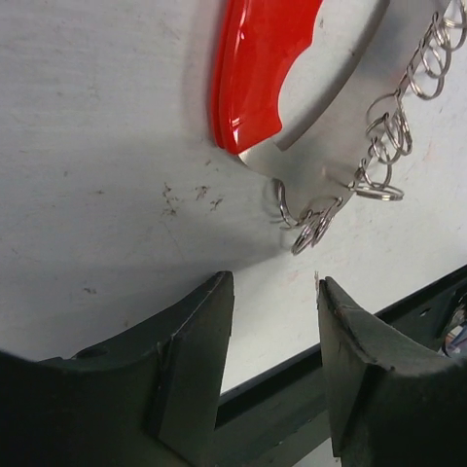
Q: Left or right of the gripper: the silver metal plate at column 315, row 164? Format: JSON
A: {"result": "right"}
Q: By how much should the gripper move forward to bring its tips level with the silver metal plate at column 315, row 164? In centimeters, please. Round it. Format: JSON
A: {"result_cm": 3}
